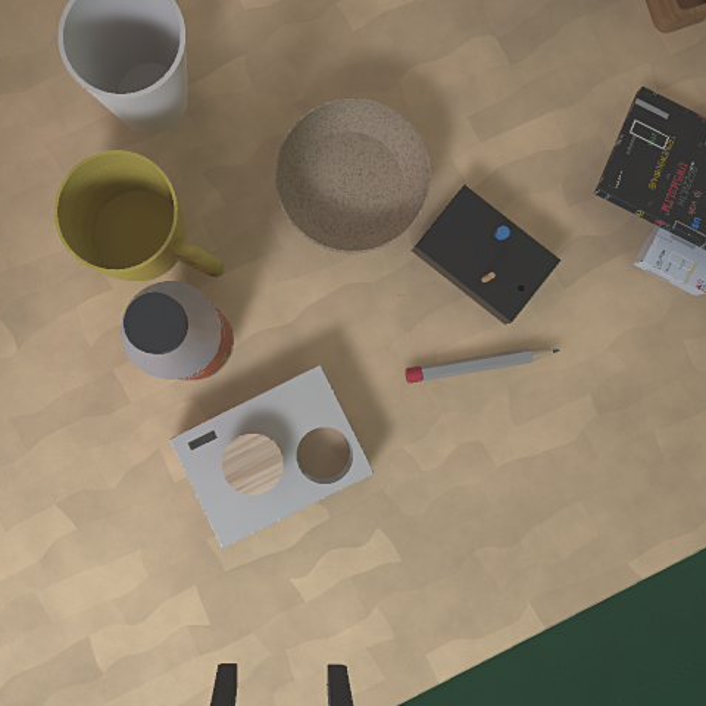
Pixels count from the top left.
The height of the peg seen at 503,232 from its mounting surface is 6 mm.
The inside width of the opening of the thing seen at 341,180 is 102 mm.
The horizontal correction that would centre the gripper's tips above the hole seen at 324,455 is 31 mm.
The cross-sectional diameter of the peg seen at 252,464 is 40 mm.
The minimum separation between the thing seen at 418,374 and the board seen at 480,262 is 18 mm.
